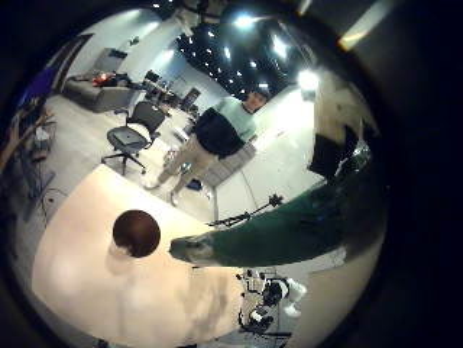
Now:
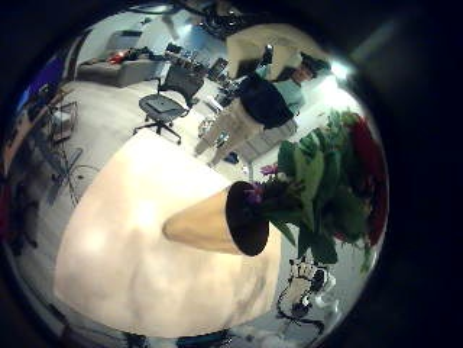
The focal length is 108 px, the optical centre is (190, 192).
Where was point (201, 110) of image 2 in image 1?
[169, 140]
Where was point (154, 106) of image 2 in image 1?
[119, 139]
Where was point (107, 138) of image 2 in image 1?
[77, 164]
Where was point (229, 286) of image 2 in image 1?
[179, 304]
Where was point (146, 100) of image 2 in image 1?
[114, 132]
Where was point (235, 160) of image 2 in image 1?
[198, 186]
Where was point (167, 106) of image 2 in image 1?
[131, 139]
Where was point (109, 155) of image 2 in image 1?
[77, 182]
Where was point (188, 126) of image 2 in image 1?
[153, 157]
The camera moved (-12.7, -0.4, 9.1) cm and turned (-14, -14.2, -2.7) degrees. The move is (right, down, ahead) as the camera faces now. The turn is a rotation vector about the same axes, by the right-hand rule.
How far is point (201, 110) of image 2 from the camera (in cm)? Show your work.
Same point in image 1: (169, 140)
Lens distortion: too large to triangulate
Estimated depth: about 221.8 cm
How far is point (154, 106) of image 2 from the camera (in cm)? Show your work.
Same point in image 1: (119, 139)
Lens distortion: too large to triangulate
Estimated depth: about 82.8 cm
